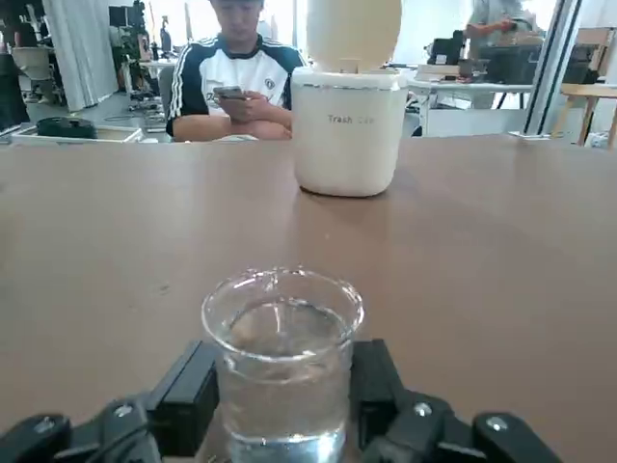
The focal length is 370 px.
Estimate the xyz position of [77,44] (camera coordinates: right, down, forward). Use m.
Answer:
(-3.455, -2.817, 5.459)

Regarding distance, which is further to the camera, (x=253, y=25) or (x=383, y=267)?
(x=253, y=25)

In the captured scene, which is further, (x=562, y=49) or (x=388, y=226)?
(x=562, y=49)

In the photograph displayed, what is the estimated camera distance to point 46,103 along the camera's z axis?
5.593m

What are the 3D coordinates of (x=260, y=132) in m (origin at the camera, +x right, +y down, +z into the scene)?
(-0.155, -0.314, 1.139)

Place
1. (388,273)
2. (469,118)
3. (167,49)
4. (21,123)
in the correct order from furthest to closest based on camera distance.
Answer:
(167,49)
(21,123)
(469,118)
(388,273)

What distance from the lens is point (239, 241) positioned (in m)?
0.338

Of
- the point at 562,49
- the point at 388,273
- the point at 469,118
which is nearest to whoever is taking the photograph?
the point at 388,273

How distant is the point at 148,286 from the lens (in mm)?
270

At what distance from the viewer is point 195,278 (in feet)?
0.925

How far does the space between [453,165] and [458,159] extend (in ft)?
0.133

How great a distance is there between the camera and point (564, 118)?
7.710 feet

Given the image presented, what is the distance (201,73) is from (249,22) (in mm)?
222

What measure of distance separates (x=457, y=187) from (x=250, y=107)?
30.12 inches

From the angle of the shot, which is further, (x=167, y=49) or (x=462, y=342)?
(x=167, y=49)

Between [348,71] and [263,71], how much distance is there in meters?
0.850

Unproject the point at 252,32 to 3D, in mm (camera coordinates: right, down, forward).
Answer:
(-193, -662, 1206)

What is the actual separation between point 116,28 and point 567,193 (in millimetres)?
7237

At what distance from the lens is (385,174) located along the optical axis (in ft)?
1.425

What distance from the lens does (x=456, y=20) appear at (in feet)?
16.762

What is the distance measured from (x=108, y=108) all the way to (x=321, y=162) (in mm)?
6733

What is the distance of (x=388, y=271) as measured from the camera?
0.976 ft

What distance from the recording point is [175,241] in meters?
0.334
